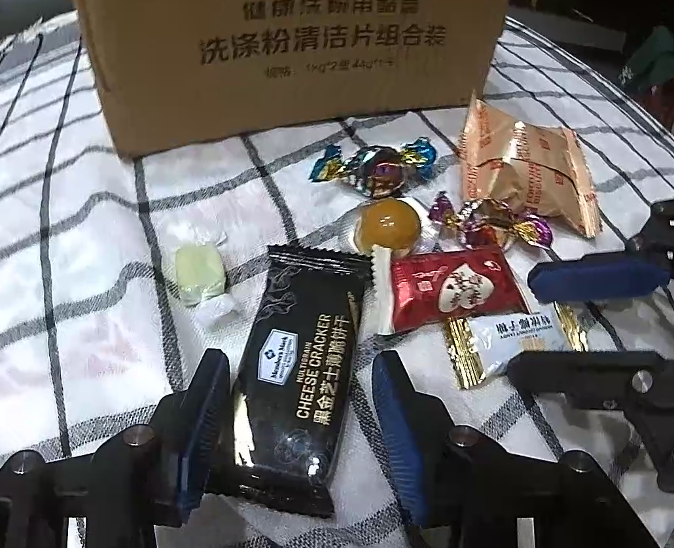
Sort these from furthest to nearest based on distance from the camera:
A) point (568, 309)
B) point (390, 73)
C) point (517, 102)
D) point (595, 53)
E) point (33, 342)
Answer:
point (595, 53), point (517, 102), point (390, 73), point (568, 309), point (33, 342)

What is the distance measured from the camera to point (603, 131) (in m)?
0.261

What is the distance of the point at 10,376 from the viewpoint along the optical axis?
0.114 m

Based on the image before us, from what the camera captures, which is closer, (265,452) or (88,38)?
(265,452)

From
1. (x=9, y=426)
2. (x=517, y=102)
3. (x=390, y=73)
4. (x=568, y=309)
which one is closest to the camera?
(x=9, y=426)

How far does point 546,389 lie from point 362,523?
7.4 cm

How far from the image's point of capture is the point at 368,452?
11.6cm

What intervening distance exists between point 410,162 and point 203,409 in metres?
0.147

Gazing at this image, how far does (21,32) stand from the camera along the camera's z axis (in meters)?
0.383

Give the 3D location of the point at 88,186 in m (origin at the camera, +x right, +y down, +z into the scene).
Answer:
(-0.129, -0.045, 0.178)

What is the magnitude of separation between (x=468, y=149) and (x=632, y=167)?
0.558ft

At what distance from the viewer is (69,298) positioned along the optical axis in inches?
5.46

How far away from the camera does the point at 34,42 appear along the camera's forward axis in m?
0.347

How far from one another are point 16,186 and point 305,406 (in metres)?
0.208

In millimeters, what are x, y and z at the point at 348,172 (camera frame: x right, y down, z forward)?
(6, -46, 178)

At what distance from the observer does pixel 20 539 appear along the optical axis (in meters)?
0.041

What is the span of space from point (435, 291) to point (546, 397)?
0.199 feet

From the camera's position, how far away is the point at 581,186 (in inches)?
7.18

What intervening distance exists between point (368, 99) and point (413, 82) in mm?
30

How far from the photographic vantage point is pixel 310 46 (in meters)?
0.175

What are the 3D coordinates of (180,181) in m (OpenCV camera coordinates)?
(-0.077, -0.045, 0.184)

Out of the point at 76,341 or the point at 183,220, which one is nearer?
the point at 76,341

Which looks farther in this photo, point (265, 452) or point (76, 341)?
point (76, 341)
